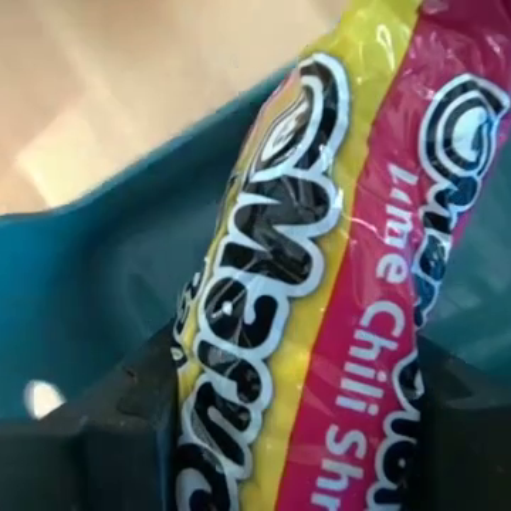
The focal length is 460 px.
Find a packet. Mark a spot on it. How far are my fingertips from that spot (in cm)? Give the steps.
Where the fingertips would meet: at (260, 333), depth ~ 10.9 cm
Packet: at (378, 134), depth ~ 6.7 cm
Forward = object depth - fingertip depth = 6.7 - 10.9 = -4.2 cm
Right of the fingertips ~ 1.3 cm
Down from the fingertips ~ -3.6 cm
Straight-line distance = sqrt(forward**2 + right**2 + down**2) = sqrt((-4.2)**2 + 1.3**2 + (-3.6)**2) = 5.7 cm
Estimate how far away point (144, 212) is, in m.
0.19
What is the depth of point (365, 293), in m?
0.06
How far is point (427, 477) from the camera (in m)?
0.06
